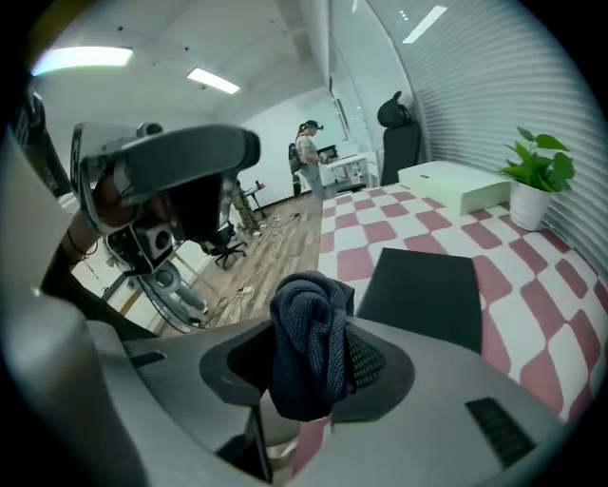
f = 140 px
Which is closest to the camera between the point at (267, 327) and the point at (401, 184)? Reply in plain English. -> The point at (267, 327), it seems.
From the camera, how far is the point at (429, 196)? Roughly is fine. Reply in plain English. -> 34 cm from the camera.
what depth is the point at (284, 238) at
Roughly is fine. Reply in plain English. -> The point at (284, 238) sits about 222 cm away.
